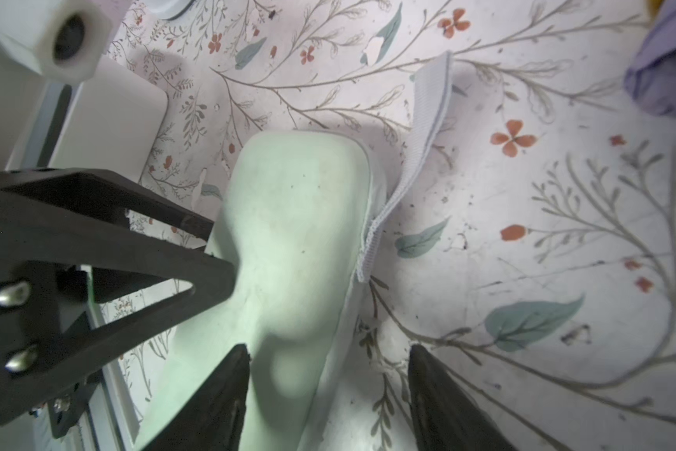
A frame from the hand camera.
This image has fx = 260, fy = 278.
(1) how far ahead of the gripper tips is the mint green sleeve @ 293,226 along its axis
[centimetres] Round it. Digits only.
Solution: 3
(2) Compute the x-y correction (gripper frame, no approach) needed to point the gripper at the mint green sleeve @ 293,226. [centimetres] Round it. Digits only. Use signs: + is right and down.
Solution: -2, -4
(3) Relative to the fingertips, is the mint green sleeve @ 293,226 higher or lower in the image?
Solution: Higher.
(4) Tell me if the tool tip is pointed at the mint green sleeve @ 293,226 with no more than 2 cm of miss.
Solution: Nope.
